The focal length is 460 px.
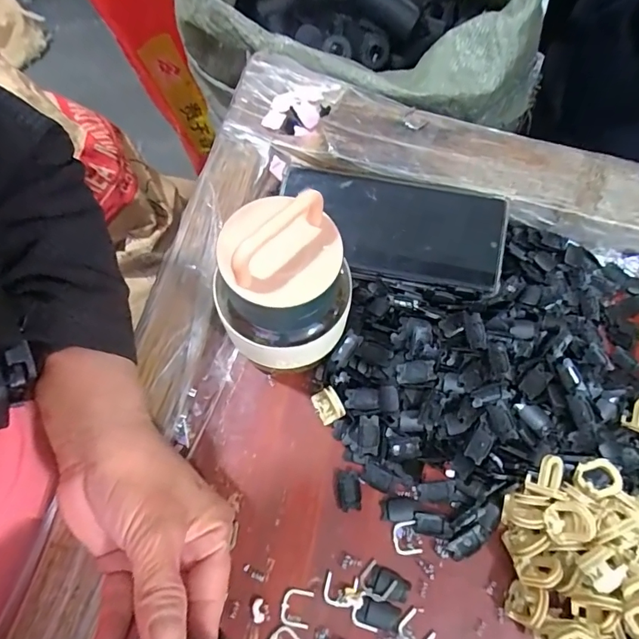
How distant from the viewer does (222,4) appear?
400mm

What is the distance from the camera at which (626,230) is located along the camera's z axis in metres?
0.32

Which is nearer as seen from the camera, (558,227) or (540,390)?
(540,390)

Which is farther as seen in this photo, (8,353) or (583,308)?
(583,308)

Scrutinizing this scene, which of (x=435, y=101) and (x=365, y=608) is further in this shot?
(x=435, y=101)

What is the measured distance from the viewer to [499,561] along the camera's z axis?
27.3cm

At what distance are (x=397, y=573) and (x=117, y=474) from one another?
0.554ft

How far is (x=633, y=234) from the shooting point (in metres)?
0.32

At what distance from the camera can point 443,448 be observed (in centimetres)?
28.0

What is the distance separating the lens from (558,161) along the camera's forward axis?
33.7 centimetres

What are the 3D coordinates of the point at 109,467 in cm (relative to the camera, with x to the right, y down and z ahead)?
(-9.8, 6.9, 22.2)

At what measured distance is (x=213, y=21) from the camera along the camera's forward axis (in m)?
0.41

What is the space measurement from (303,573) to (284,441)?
0.08 meters

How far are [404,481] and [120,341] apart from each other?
0.618 ft

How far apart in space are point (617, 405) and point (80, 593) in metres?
0.34

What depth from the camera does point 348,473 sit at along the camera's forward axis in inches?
11.36

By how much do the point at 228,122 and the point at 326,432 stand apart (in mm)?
248

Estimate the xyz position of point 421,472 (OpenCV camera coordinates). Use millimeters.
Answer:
(65, 97, 286)

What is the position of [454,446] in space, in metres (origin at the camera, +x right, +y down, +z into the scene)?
(0.085, 0.080, 0.281)

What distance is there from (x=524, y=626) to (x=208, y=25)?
520 millimetres

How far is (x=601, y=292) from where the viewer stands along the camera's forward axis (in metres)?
0.33

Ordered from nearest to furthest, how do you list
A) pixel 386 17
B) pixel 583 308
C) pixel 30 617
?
pixel 30 617
pixel 583 308
pixel 386 17

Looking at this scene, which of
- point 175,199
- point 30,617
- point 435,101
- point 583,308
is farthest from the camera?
point 175,199
